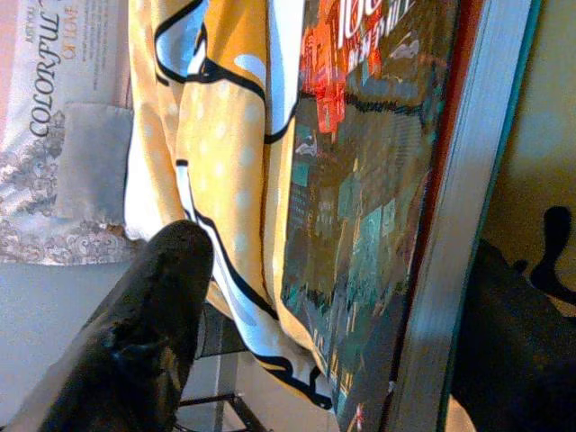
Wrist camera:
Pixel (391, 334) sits 7.6 centimeters from the camera.
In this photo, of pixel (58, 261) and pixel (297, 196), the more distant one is pixel (58, 261).
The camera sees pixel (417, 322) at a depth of 7.0 centimeters.
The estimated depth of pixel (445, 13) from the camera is 6.9 centimeters.
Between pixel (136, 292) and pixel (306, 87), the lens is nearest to pixel (136, 292).
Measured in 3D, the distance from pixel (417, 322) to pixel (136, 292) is 5.3 centimeters.
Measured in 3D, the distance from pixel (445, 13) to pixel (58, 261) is 141.0 centimeters.
